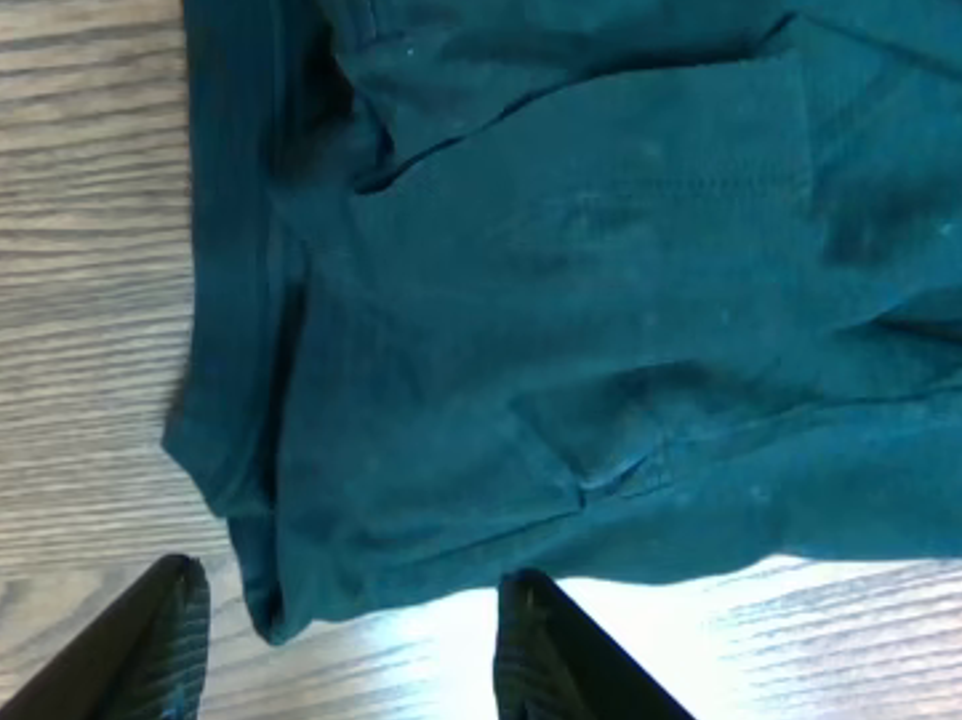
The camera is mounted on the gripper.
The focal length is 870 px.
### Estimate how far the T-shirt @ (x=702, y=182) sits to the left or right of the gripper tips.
Approximately 7.5 centimetres to the right.

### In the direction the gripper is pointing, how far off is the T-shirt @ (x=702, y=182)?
10.8 centimetres along the approach axis.

